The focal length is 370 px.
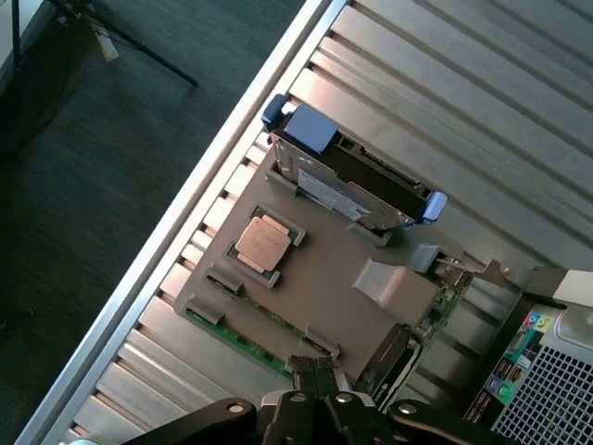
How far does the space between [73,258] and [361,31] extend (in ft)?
3.979

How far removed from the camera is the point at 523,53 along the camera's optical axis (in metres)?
0.378

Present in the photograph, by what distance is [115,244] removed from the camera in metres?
1.218

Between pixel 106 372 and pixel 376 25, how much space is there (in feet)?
1.489

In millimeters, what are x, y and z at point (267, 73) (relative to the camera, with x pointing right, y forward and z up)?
(-30, 378, 159)

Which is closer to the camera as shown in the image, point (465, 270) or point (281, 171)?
point (465, 270)

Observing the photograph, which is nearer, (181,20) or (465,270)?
(465,270)

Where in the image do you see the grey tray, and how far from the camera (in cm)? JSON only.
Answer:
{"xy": [324, 287], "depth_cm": 35.8}

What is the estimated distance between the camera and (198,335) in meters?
0.365

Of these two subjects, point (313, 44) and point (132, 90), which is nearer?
point (313, 44)

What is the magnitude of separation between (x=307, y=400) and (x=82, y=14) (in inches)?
56.53

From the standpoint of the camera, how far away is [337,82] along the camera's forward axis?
14.90 inches

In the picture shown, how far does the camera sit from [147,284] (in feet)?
1.216

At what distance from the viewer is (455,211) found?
1.209 feet

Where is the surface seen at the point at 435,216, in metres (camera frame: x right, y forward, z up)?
(0.078, 0.202, 0.006)

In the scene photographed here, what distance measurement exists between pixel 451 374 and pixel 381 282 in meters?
0.161

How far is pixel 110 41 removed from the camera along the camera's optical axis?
127.0 centimetres

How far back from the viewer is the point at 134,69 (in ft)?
4.142
